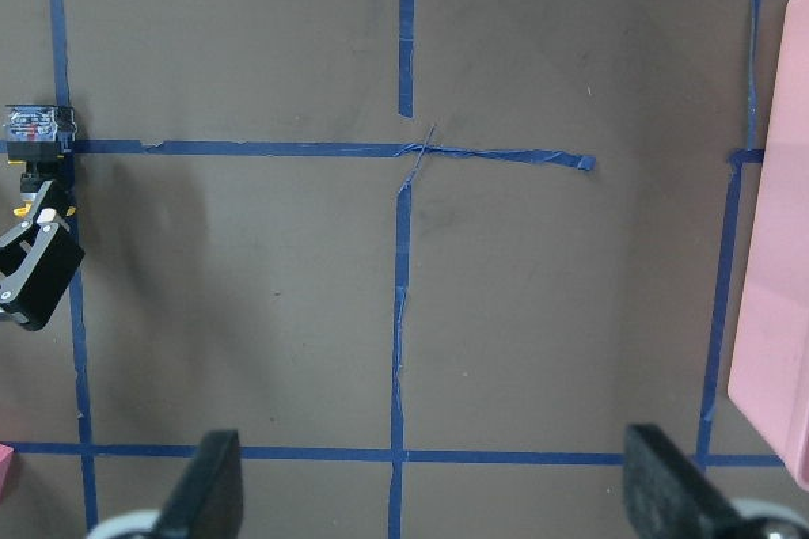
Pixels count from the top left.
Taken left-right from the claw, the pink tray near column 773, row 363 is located 24.4 cm to the right.
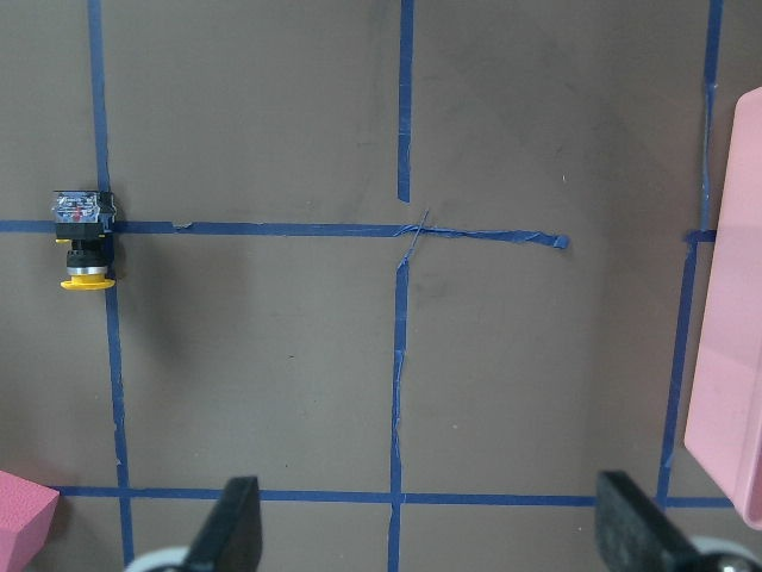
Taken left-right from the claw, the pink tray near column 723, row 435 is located 24.2 cm to the right.
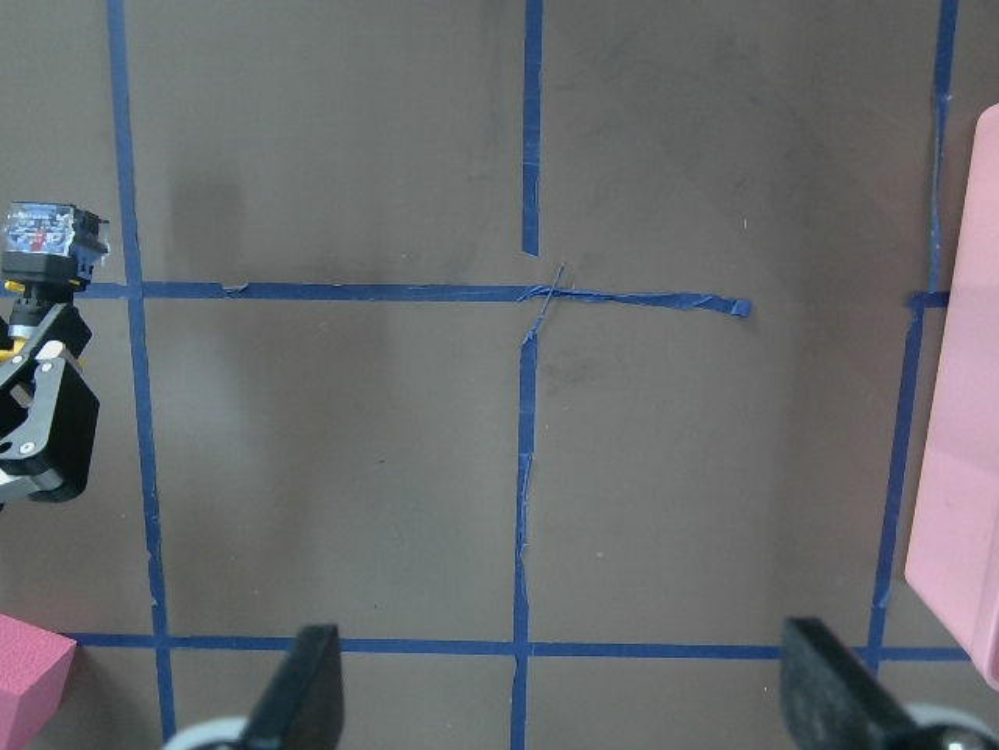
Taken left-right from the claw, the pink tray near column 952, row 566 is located 24.2 cm to the right.
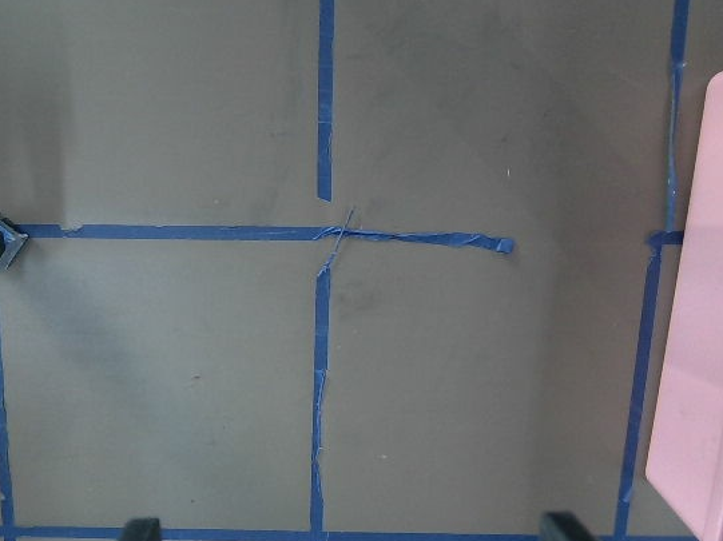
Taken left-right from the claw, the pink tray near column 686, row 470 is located 24.2 cm to the right.
